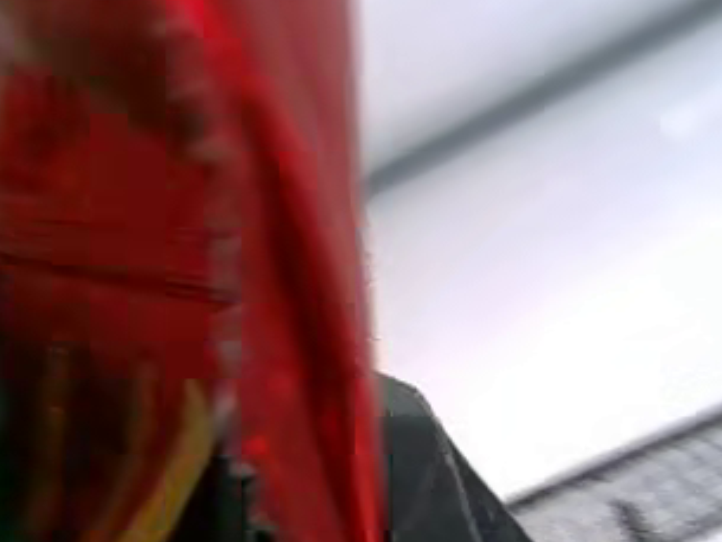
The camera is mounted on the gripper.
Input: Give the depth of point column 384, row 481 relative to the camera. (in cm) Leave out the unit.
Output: 7.3
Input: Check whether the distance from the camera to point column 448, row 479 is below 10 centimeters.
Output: yep
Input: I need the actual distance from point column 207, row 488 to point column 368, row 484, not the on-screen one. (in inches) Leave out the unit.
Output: 0.6
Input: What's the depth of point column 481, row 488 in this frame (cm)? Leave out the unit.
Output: 7.6
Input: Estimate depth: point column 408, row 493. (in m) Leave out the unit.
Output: 0.072
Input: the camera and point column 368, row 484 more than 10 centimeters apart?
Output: nope
